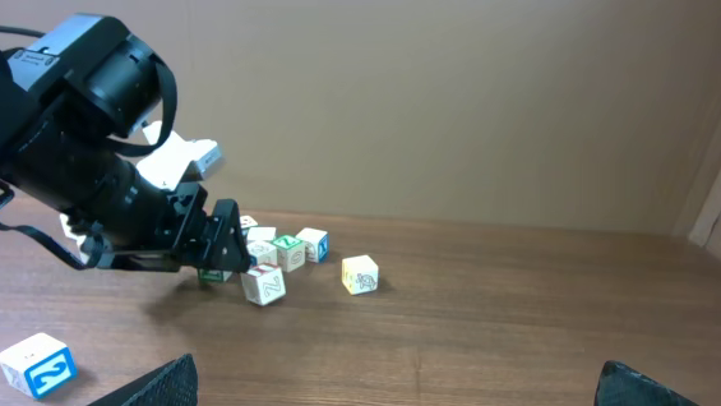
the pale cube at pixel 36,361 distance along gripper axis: 15.0 cm
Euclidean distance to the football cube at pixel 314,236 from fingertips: 41.0 cm
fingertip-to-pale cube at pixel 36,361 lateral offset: 25.5 cm to the left
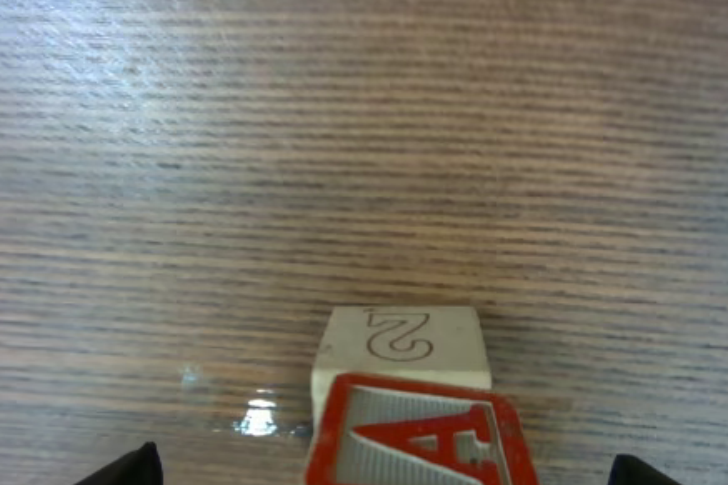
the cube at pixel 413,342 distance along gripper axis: 1.5 cm
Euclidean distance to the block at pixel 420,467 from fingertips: 2.8 cm
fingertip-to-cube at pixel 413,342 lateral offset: 0.5 cm to the right
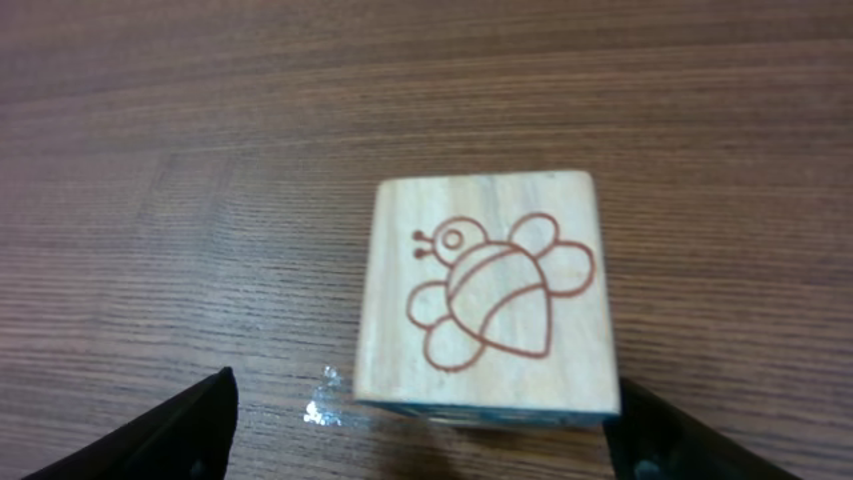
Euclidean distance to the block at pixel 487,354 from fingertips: 4.7 cm
